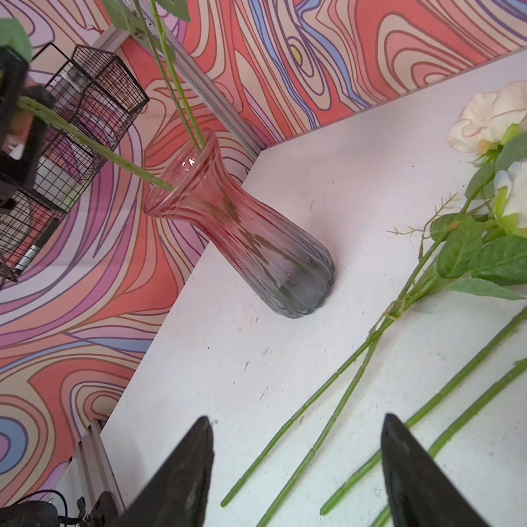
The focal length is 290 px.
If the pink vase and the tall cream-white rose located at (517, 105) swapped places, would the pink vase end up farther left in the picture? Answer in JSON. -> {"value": "no"}
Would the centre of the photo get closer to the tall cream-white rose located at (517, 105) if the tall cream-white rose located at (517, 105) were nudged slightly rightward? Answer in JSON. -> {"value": "no"}
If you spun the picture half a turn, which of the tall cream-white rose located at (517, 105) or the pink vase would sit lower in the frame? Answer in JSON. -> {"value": "the tall cream-white rose"}
